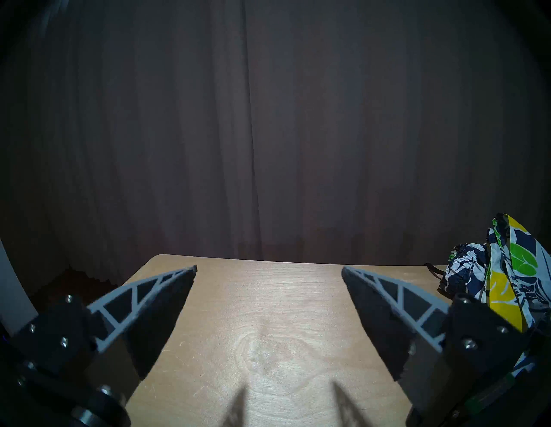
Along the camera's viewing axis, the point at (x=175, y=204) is 1022 millimeters out.
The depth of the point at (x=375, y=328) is 79 millimeters.
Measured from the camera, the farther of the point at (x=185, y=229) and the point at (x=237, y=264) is the point at (x=185, y=229).
